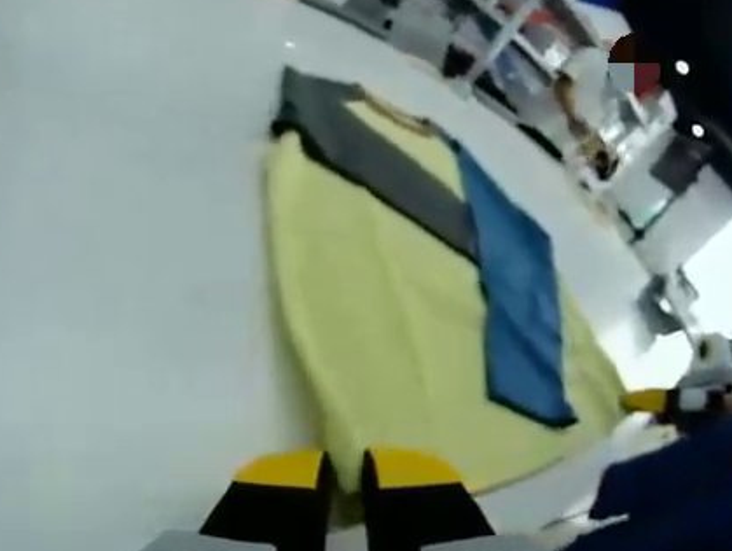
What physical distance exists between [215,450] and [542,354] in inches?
9.54

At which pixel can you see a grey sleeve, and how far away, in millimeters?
(374,153), 319 millimeters

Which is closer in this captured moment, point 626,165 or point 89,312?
point 89,312

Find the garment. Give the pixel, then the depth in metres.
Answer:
[399, 299], 0.210 metres

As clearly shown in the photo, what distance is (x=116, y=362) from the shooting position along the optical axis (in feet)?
0.347

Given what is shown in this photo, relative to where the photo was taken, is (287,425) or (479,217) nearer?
(287,425)

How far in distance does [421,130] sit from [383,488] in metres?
0.455

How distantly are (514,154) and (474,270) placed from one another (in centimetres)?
72.6

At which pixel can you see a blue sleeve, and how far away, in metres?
(512,299), 0.287 metres

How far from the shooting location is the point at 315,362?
0.149 m

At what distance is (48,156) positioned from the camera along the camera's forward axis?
5.21 inches

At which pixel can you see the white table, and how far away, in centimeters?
[39,266], 10.4 centimeters

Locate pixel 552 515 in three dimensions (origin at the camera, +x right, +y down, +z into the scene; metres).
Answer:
(0.117, 0.144, 0.171)

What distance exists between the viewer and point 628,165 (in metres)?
4.074

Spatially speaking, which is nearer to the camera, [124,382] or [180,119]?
[124,382]

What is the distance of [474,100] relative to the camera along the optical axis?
4.086ft

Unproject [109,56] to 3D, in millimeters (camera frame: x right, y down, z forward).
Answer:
(-209, -184, 213)

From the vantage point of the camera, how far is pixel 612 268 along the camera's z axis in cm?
78.9

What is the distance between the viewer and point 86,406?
90mm

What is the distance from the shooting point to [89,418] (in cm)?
8.9

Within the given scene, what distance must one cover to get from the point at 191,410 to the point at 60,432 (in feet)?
0.160
